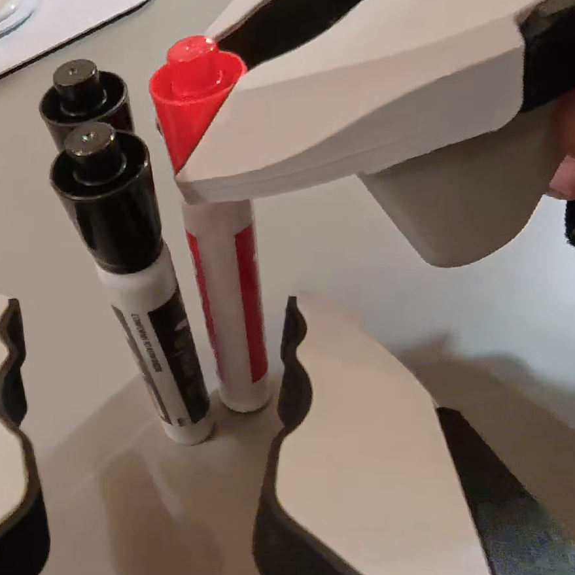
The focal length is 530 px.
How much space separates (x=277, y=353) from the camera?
201 mm

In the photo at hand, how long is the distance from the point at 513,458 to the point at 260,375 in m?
0.08

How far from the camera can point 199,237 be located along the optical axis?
12.1cm

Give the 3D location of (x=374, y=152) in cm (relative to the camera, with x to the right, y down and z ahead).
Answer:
(1.2, -2.1, 9.2)

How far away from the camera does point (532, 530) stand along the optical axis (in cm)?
7.7

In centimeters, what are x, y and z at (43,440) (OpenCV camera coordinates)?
(-9.0, 5.7, 17.5)

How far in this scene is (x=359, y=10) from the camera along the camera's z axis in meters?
0.09

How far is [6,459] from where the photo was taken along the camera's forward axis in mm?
69

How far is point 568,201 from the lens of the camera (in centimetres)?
18.2

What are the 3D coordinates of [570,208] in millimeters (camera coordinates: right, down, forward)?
(78, -21, 181)

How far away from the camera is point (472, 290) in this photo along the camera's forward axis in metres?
0.22

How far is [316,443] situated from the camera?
8.4 centimetres

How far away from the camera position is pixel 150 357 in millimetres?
130
